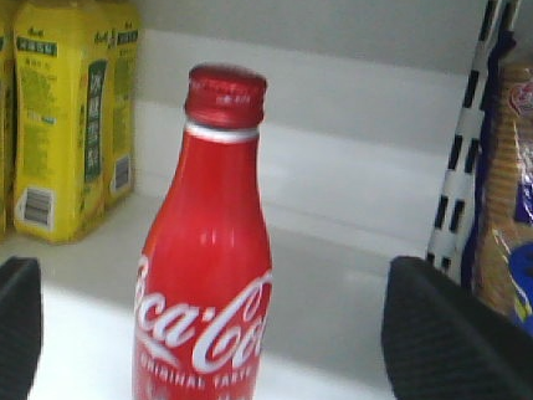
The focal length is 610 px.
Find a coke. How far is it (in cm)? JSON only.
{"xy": [204, 285], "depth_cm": 22.1}
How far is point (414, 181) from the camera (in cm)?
49.0
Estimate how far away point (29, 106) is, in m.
0.445
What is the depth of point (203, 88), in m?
0.208
